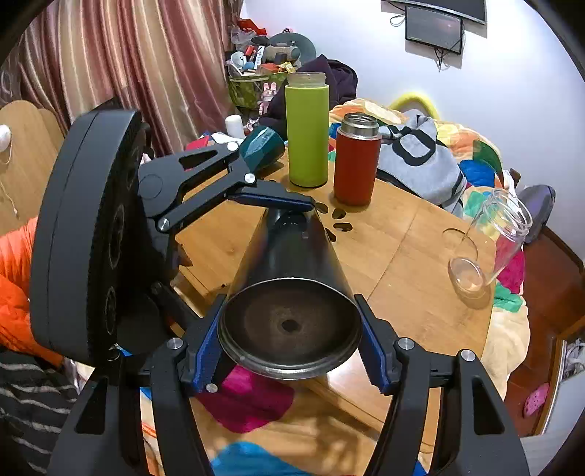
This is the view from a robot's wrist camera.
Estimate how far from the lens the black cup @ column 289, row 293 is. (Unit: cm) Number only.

9.0

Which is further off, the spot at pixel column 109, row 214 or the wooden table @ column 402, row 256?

wooden table @ column 402, row 256

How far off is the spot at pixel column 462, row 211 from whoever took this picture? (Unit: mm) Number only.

453

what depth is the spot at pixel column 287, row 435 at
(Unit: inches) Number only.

6.4

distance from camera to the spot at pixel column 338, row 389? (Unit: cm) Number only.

16.7

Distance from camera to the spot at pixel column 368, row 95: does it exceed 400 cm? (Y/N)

N

